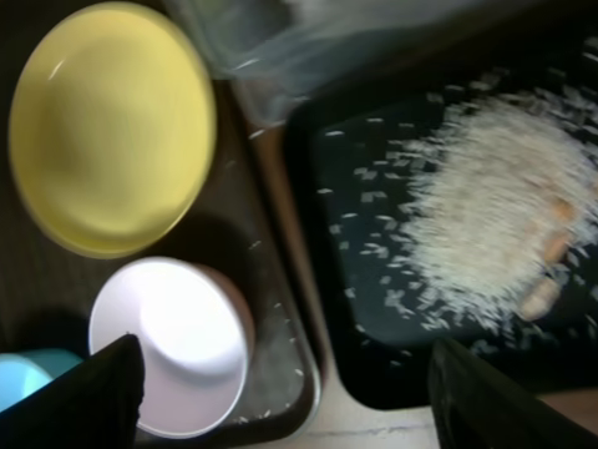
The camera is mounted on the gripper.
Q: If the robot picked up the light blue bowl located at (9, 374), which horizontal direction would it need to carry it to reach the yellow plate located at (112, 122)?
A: right
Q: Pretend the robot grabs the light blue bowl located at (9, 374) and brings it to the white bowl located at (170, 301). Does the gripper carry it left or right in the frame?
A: right
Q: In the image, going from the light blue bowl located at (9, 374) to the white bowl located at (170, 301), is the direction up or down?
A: up
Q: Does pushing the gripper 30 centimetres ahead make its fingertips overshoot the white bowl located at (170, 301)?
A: yes
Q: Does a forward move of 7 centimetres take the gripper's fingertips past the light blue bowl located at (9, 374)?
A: no
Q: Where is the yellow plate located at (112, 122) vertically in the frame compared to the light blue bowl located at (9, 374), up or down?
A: up
